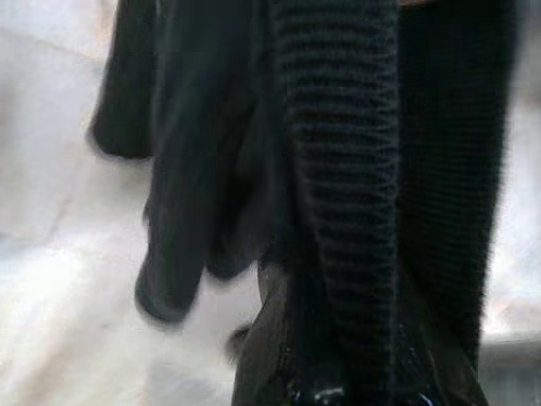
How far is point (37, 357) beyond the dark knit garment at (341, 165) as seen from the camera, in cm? roughly 55.4 centimetres
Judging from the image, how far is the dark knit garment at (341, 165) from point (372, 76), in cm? roughly 1.3 centimetres
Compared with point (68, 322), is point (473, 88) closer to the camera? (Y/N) Y
